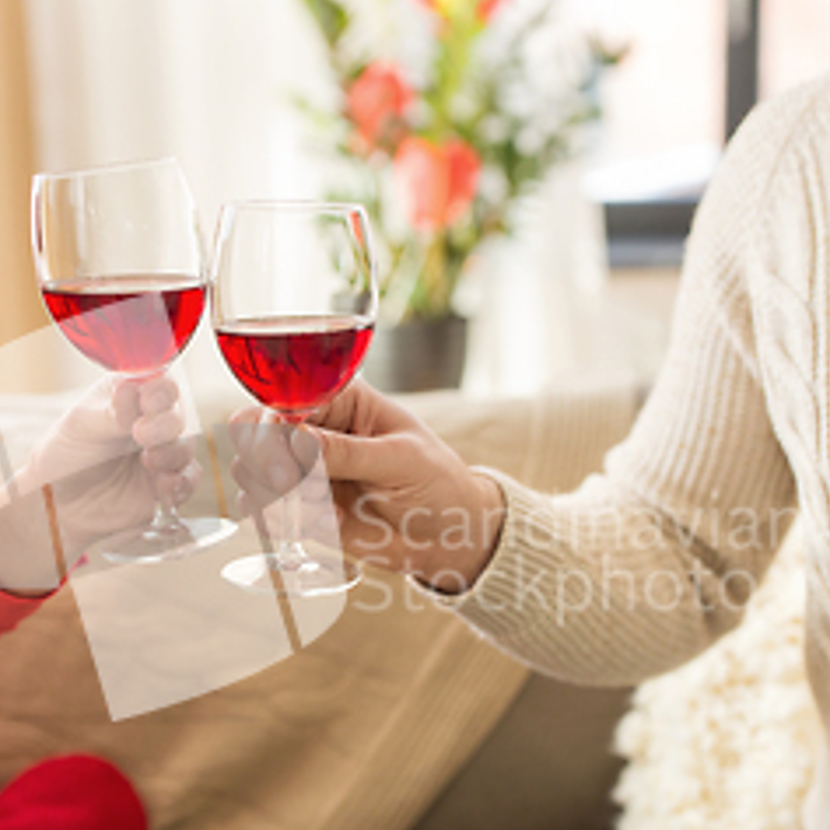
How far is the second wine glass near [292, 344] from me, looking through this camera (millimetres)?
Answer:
846 mm
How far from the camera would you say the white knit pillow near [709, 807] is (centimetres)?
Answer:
124.6 cm
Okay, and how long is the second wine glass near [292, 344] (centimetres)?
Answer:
17.3 cm
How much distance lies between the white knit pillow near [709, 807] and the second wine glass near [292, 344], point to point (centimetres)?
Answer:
54.4 cm
